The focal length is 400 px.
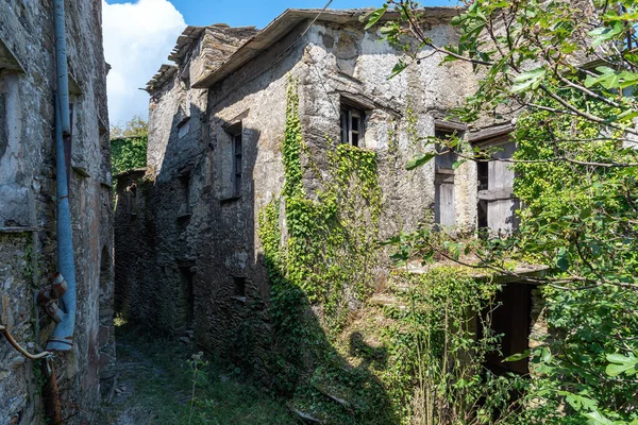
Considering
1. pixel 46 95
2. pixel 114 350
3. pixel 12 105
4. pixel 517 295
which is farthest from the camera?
pixel 517 295

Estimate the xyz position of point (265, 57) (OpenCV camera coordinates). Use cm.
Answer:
(-96, -275, 716)

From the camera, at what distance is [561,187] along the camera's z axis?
6145 mm

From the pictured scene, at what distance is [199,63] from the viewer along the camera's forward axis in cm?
906

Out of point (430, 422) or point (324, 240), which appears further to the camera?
point (324, 240)

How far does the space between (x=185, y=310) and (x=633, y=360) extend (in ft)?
32.2

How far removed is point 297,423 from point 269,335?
1.62 meters

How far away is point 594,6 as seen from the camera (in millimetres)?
2488

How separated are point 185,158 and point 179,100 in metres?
1.79

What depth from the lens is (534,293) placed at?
6.67 m

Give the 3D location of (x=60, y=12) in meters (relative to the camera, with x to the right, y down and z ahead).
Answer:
(-2.32, -1.79, 3.60)

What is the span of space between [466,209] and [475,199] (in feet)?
0.92

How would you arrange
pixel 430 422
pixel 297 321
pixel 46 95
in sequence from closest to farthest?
pixel 46 95 < pixel 430 422 < pixel 297 321

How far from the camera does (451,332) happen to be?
5699 mm

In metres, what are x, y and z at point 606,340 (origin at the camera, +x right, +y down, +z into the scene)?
(2.11, 0.94, 2.95)

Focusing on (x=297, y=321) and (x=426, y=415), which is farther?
(x=297, y=321)

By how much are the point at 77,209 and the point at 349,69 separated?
470 cm

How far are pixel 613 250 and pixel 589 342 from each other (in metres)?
1.61

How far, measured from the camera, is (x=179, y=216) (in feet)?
32.5

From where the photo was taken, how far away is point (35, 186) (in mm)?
3131

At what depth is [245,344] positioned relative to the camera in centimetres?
718

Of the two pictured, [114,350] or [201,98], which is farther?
[201,98]

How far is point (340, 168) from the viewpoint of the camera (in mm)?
6516
